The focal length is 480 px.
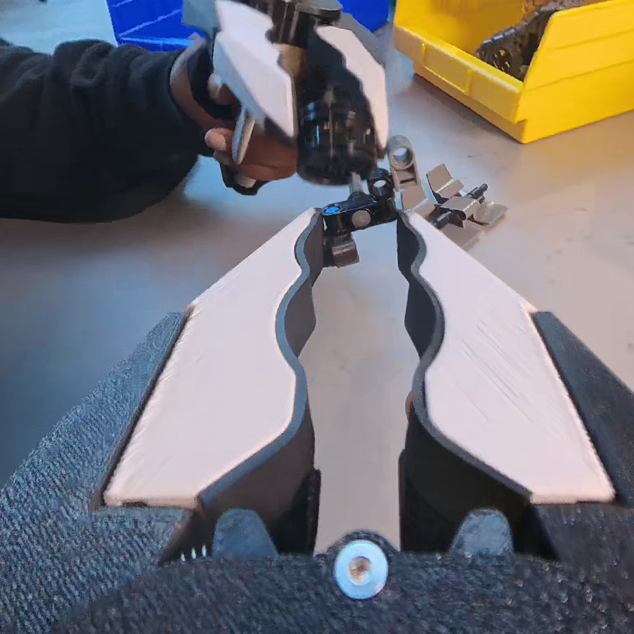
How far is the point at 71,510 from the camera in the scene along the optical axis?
0.068m

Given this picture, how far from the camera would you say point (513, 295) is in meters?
0.095

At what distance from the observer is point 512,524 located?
65 mm

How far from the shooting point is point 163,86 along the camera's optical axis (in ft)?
0.972

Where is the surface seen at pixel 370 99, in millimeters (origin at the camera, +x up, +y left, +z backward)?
(92, -24, -186)

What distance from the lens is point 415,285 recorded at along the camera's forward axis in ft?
0.335

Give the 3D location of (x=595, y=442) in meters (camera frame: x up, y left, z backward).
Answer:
(-0.018, -0.041, -0.068)

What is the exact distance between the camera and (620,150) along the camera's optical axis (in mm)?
333

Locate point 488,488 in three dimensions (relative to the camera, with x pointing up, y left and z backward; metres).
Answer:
(-0.023, -0.024, -0.067)

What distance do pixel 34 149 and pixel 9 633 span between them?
0.348 m

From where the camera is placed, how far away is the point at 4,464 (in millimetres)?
240

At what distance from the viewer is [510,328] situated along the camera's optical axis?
0.287 ft

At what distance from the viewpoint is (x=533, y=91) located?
0.313 meters
